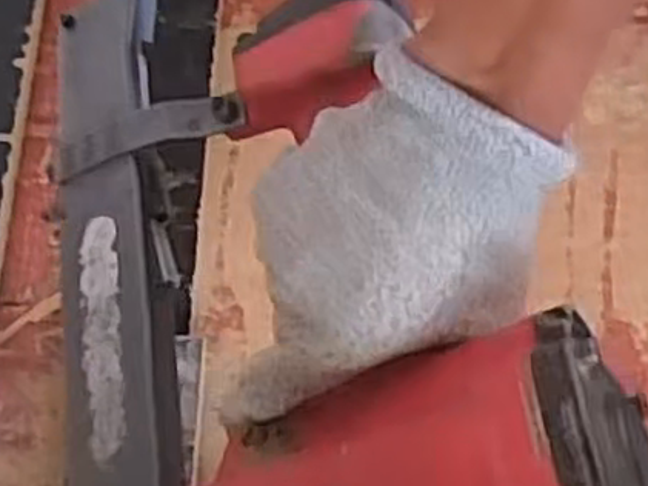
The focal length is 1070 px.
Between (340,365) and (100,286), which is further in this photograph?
(100,286)

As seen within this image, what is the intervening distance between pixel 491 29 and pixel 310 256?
0.09 metres

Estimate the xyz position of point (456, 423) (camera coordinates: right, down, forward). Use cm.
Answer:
(4.0, 5.4, 31.9)

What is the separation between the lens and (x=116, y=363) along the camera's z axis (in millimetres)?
420

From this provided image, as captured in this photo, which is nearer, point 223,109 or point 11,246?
point 223,109

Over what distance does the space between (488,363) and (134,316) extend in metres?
0.16

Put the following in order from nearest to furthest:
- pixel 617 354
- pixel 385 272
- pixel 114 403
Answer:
pixel 385 272, pixel 114 403, pixel 617 354

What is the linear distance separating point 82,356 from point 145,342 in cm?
2.6

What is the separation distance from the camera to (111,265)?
44.2 centimetres

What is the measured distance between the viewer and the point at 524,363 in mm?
314

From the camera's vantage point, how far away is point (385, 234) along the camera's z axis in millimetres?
343

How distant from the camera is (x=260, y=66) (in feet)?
1.39

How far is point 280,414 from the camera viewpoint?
36.9 cm

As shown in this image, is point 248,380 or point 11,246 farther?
point 11,246

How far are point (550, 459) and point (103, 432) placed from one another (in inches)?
7.31

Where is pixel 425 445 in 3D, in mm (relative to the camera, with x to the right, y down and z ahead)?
(31, 61, 322)

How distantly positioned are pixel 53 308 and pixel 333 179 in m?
0.31

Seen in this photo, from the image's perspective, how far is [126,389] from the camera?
41.7 cm

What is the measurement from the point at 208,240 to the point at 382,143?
0.29 m

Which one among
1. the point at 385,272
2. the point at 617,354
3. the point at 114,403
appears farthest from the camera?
the point at 617,354

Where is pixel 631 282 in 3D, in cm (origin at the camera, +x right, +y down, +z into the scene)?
(18.5, 2.4, 63.9)

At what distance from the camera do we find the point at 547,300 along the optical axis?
635 millimetres

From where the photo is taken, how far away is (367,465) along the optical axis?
0.33 metres
